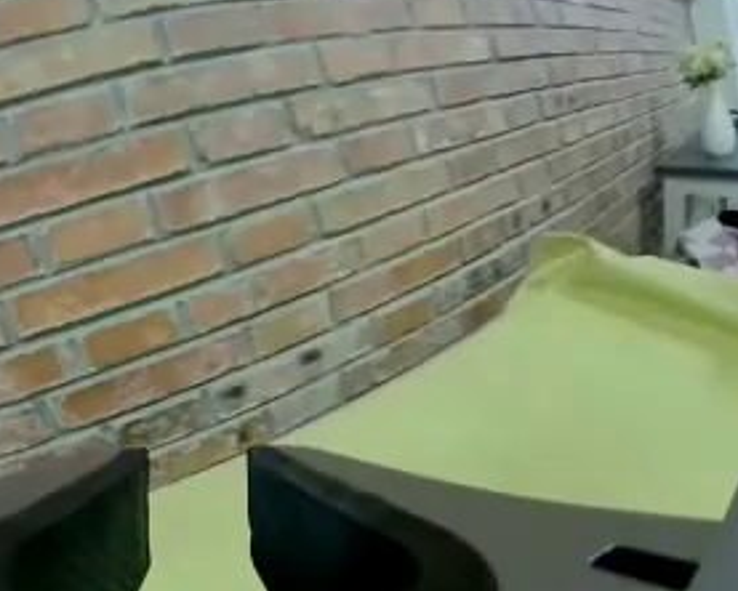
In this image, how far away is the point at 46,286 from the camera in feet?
0.97

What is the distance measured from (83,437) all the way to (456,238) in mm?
576

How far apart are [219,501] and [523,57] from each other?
81.7 cm

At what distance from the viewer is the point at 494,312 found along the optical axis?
750 mm

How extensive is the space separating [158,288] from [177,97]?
20.3 centimetres

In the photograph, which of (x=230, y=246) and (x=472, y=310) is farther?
(x=472, y=310)

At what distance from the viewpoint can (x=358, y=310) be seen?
54.7 cm

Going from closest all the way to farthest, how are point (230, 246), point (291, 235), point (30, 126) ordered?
point (30, 126) → point (230, 246) → point (291, 235)

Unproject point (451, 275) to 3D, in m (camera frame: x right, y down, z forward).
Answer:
(0.126, -0.029, 0.653)

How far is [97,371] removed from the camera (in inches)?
13.68

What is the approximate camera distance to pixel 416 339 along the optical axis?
0.63 m

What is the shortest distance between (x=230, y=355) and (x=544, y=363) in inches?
12.99

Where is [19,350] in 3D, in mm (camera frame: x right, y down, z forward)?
(-329, 65, 290)

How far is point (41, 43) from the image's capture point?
24.1 cm

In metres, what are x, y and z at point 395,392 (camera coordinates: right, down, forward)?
(0.028, 0.094, 0.409)

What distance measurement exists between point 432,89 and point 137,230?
1.480 ft

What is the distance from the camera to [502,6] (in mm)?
645

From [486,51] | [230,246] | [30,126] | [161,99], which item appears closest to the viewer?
[30,126]

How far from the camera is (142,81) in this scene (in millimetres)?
314

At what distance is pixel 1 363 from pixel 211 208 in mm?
276

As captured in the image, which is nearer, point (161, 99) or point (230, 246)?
point (161, 99)

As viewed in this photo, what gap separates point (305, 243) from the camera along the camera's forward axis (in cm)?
47.7

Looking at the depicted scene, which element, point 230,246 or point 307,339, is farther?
point 307,339
